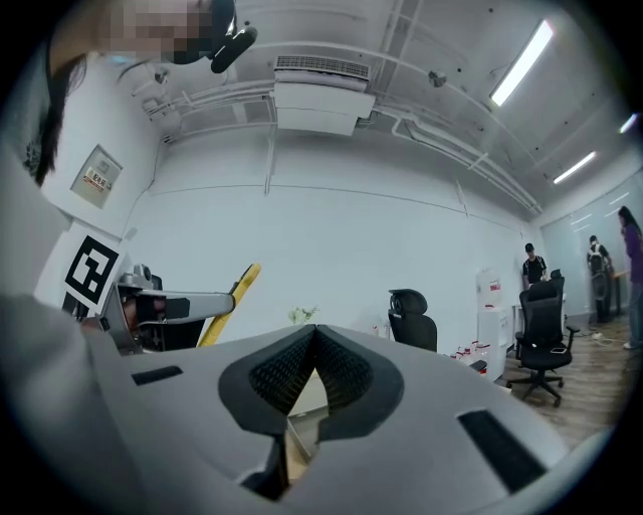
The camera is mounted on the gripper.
straight-line distance pixel 190,158 to pixel 289,118 (cm): 142
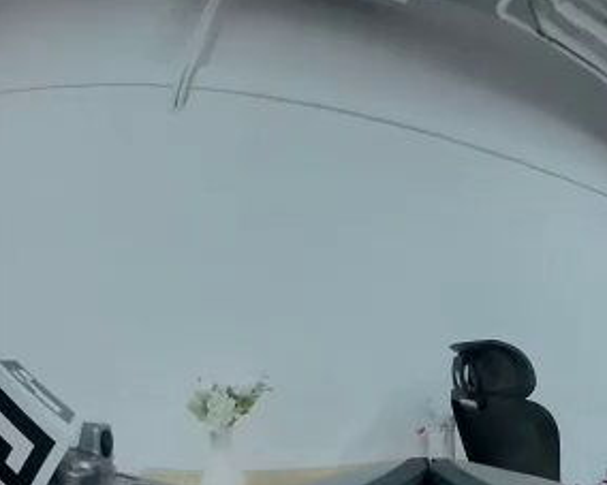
straight-line distance pixel 569,374 to pixel 261,39 (cm): 215
